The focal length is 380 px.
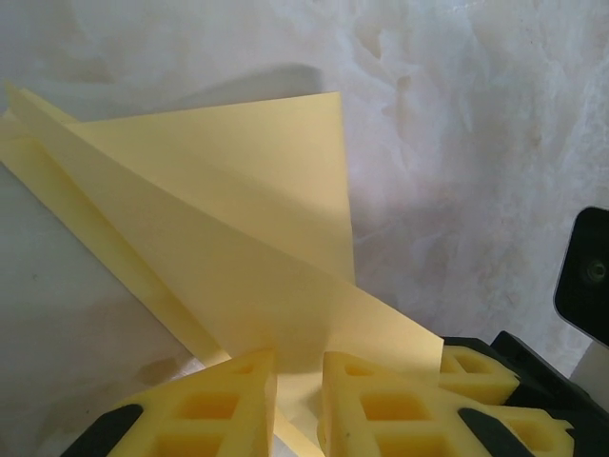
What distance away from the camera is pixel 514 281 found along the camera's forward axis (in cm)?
22.8

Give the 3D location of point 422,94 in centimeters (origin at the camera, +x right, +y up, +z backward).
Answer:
(4.7, 5.2, -14.2)

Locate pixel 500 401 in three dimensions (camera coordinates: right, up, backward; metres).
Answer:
(0.059, -0.049, -0.108)

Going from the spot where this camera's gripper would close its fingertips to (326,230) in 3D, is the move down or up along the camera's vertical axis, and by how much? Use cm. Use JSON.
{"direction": "up", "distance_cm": 3.5}

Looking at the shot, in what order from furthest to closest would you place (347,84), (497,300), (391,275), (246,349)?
(497,300)
(391,275)
(347,84)
(246,349)

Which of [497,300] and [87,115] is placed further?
[497,300]

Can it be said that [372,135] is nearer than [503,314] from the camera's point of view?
Yes

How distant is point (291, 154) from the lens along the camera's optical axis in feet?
0.342

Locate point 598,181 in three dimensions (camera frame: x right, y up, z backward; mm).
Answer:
(253, 42, -312)

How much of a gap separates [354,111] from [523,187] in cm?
14.8

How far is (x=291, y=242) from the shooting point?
0.110 meters

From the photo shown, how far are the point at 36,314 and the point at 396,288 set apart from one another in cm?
11.9

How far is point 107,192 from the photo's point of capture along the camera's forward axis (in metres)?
0.075

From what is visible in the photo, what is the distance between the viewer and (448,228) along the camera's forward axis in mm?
169

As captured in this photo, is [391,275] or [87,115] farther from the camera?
[391,275]

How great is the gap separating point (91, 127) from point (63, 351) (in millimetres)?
47

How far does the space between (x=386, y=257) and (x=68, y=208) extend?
0.348ft

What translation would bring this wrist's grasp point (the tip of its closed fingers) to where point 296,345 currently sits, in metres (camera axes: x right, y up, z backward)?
(-0.001, 0.004, -0.005)

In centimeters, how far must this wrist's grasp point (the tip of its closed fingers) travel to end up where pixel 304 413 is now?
1.8

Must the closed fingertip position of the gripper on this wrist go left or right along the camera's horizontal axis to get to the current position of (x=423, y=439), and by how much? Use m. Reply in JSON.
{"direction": "right", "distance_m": 0.019}

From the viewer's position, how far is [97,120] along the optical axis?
7.5 centimetres

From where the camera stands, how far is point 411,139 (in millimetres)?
142

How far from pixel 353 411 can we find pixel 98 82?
0.078 m

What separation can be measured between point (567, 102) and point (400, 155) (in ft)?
0.589

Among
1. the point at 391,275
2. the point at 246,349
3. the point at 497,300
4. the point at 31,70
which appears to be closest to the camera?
the point at 31,70

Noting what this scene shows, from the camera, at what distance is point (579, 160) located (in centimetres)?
27.5

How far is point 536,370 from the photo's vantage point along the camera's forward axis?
120 millimetres
